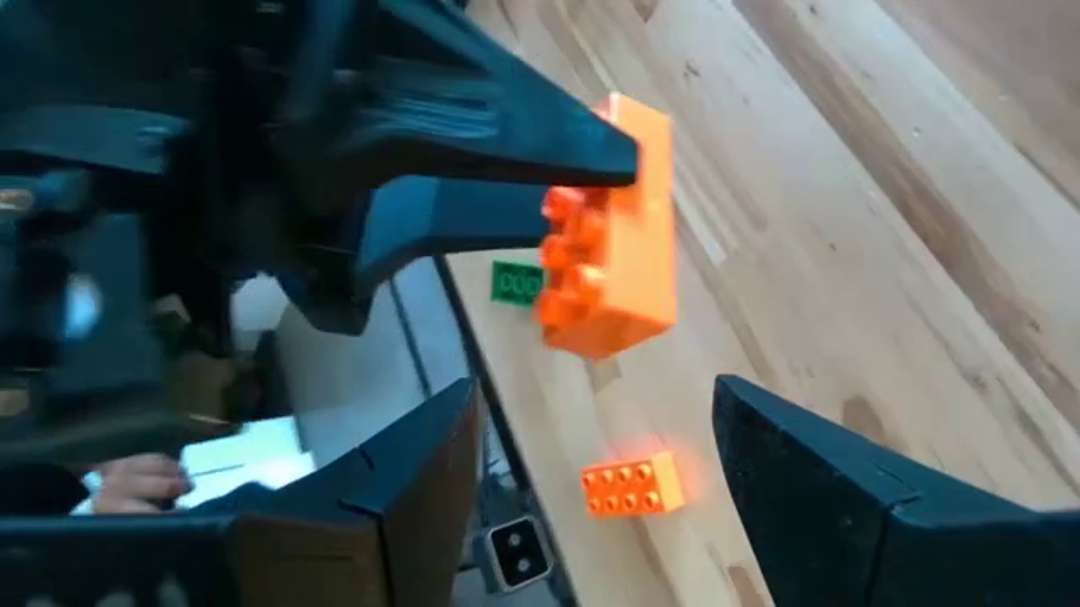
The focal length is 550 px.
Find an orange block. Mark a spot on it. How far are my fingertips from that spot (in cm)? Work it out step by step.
Where the fingertips would meet: at (603, 399), depth ≈ 10.9 cm
Orange block: at (631, 488), depth ≈ 33.3 cm
Ahead = object depth − fingertip depth = 33.3 − 10.9 = 22.4 cm
Right of the fingertips ≈ 3.9 cm
Down from the fingertips ≈ 9.3 cm
Total distance = √(ahead² + right² + down²) = √(22.4² + 3.9² + 9.3²) = 24.6 cm
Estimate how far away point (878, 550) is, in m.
0.061
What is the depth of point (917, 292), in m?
0.234
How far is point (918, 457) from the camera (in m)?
0.235
